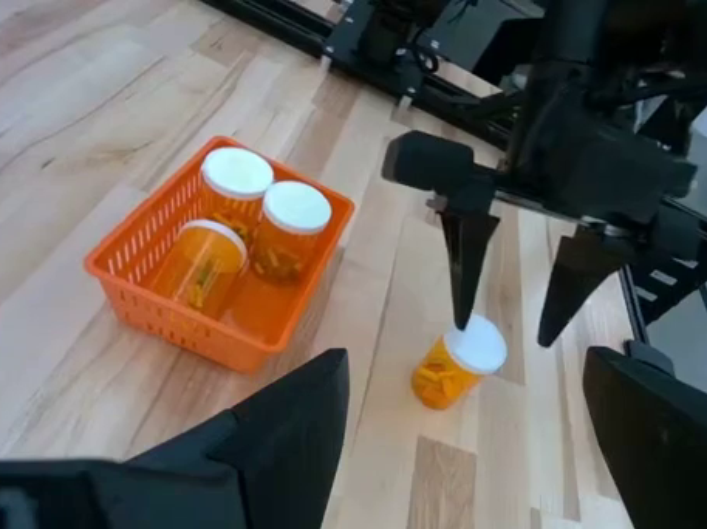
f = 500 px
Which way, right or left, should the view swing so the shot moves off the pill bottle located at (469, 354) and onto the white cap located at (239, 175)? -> left
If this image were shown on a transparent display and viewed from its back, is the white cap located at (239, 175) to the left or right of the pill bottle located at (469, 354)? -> right
